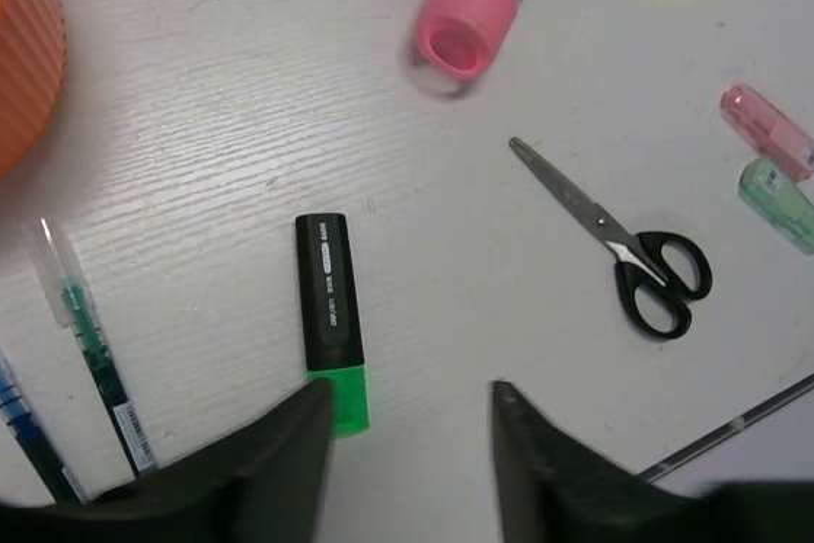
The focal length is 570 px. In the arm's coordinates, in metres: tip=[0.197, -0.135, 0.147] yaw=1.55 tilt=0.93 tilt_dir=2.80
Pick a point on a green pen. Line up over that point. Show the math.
Green pen: at (54, 255)
Going straight down, the gripper lands at: (316, 360)
Offset right in the image ≈ -0.108 m
Offset up in the image ≈ 0.046 m
Image right, in the arm's axes = (cos(yaw), sin(yaw)) = (cos(1.55), sin(1.55)) = (0.021, 1.000)
Image up, in the arm's axes = (-sin(yaw), cos(yaw)) = (-1.000, 0.021)
Move = offset right × image right + offset up × image up = -0.108 × (0.021, 1.000) + 0.046 × (-1.000, 0.021) = (-0.048, -0.107) m
Target = tip + move = (0.197, -0.135) + (-0.048, -0.107) = (0.149, -0.242) m
Length of the move = √((-0.048)² + (-0.107)²) = 0.117 m
Lined up to begin with (within 0.02 m)? 0.117 ≥ 0.02, so no
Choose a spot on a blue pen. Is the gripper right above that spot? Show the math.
Blue pen: at (6, 402)
Going straight down, the gripper lands at: (316, 360)
Offset right in the image ≈ -0.124 m
Offset up in the image ≈ -0.015 m
Image right, in the arm's axes = (cos(yaw), sin(yaw)) = (cos(1.55), sin(1.55)) = (0.021, 1.000)
Image up, in the arm's axes = (-sin(yaw), cos(yaw)) = (-1.000, 0.021)
Move = offset right × image right + offset up × image up = -0.124 × (0.021, 1.000) + (-0.015) × (-1.000, 0.021) = (0.012, -0.124) m
Target = tip + move = (0.197, -0.135) + (0.012, -0.124) = (0.209, -0.259) m
Length of the move = √(0.012² + (-0.124)²) = 0.125 m
Lined up (within 0.02 m)? 0.125 ≥ 0.02, so no
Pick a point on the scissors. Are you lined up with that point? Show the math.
Scissors: at (642, 270)
Going straight down, the gripper lands at: (316, 360)
Offset right in the image ≈ 0.194 m
Offset up in the image ≈ 0.048 m
Image right, in the arm's axes = (cos(yaw), sin(yaw)) = (cos(1.55), sin(1.55)) = (0.021, 1.000)
Image up, in the arm's axes = (-sin(yaw), cos(yaw)) = (-1.000, 0.021)
Move = offset right × image right + offset up × image up = 0.194 × (0.021, 1.000) + 0.048 × (-1.000, 0.021) = (-0.044, 0.195) m
Target = tip + move = (0.197, -0.135) + (-0.044, 0.195) = (0.153, 0.060) m
Length of the move = √((-0.044)² + 0.195²) = 0.200 m
Lined up (within 0.02 m)? 0.200 ≥ 0.02, so no
